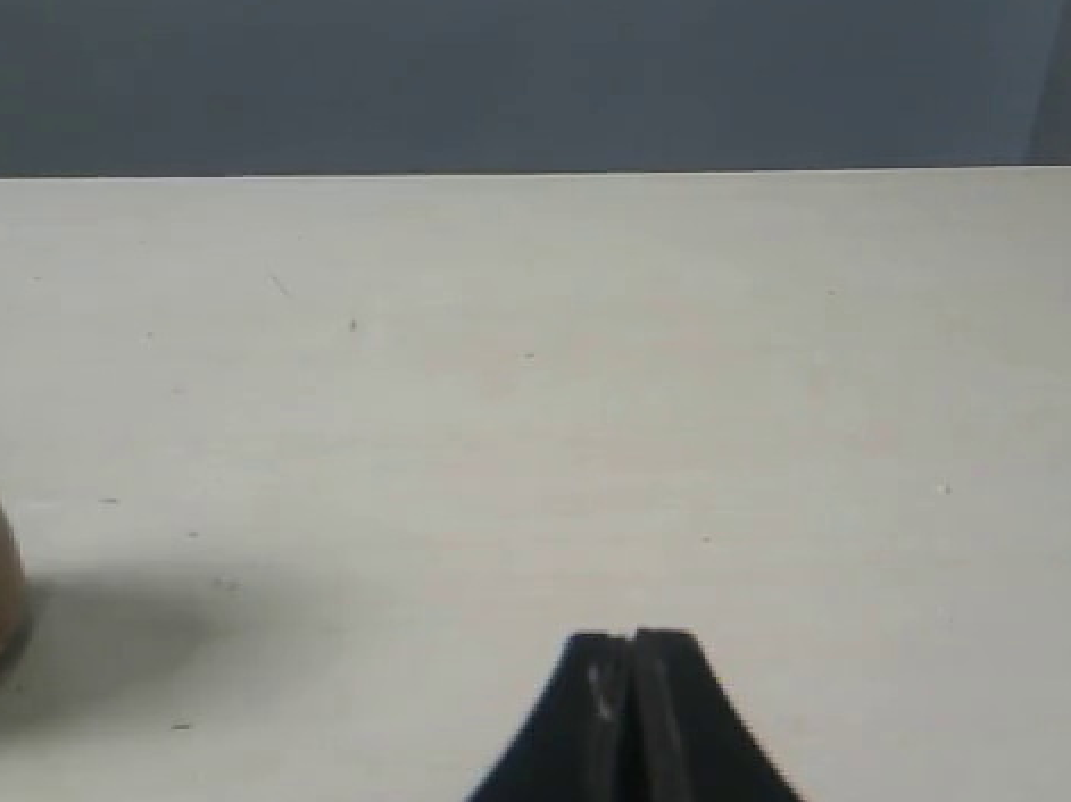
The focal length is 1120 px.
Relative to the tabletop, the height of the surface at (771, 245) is 0.0 inches.
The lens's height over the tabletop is 10.4 inches.
